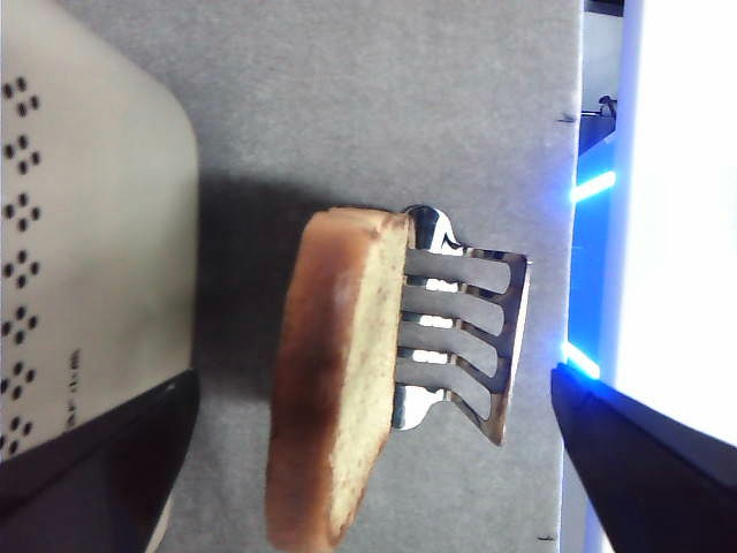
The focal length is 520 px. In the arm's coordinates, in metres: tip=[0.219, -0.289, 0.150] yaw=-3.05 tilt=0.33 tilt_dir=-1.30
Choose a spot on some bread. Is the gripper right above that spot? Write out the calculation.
Bread: at (334, 373)
Going straight down, the gripper lands at: (385, 347)
Gap right in the picture ≈ -0.011 m
Gap up in the picture ≈ 0.003 m
Picture right, in the arm's axes = (cos(yaw), sin(yaw)) = (cos(-3.05), sin(-3.05)) = (-0.996, -0.091)
Picture up, in the arm's axes = (-sin(yaw), cos(yaw)) = (0.091, -0.996)
Move = gap right * picture right + gap up * picture up = -0.011 * (-0.996, -0.091) + 0.003 * (0.091, -0.996) = (0.011, -0.002) m
Target = tip + move = (0.219, -0.289) + (0.011, -0.002) = (0.230, -0.291) m
Length of the move = sqrt(0.011^2 + (-0.002)^2) = 0.011 m
Lined up (within 0.02 m)? 0.011 < 0.02, so yes
